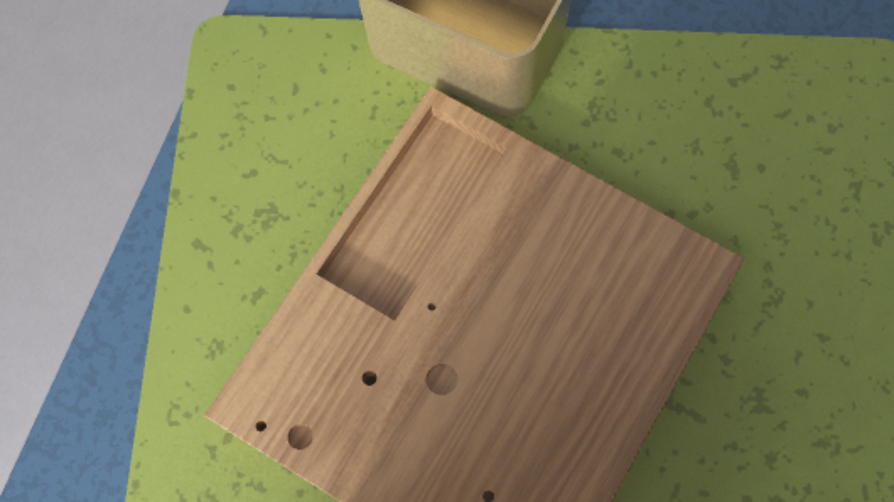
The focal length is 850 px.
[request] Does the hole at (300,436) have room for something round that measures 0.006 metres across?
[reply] yes
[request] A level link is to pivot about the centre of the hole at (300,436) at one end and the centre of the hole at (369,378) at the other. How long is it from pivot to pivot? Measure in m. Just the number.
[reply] 0.044
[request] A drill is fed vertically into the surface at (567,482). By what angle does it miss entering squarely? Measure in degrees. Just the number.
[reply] 0
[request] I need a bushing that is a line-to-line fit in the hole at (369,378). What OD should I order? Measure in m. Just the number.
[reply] 0.008
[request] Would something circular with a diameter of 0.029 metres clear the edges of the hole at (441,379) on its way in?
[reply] no
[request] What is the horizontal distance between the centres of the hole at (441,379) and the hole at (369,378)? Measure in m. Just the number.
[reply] 0.036
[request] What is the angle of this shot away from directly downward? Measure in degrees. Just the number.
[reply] 19
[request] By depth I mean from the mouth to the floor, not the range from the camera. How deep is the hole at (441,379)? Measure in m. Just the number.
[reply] 0.004
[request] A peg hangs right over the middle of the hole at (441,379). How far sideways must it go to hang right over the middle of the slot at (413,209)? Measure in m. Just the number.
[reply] 0.092
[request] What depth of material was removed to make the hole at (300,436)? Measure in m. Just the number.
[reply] 0.006
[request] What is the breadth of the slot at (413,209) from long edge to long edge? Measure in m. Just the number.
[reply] 0.048
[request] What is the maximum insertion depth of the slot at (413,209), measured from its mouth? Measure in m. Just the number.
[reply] 0.011
